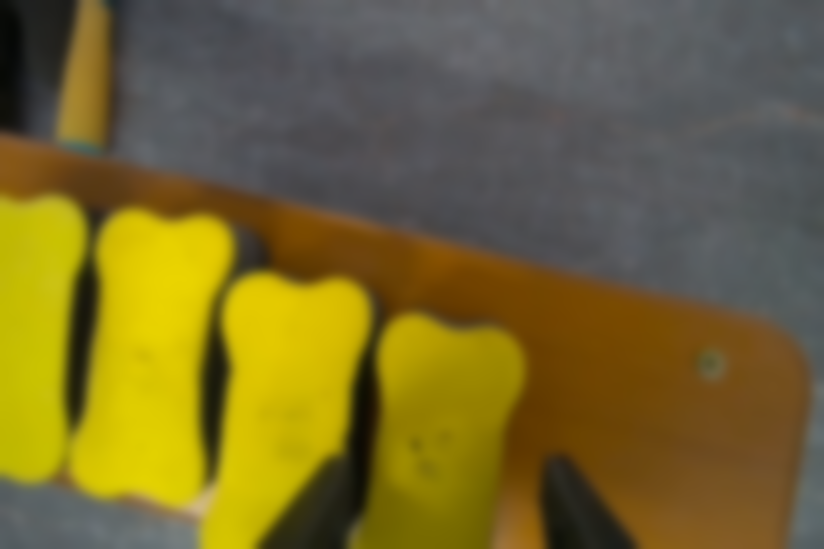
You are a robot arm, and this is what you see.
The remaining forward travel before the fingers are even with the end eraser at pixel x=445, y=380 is 0.5 inches.
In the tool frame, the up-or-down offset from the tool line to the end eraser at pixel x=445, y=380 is 0.8 inches up.
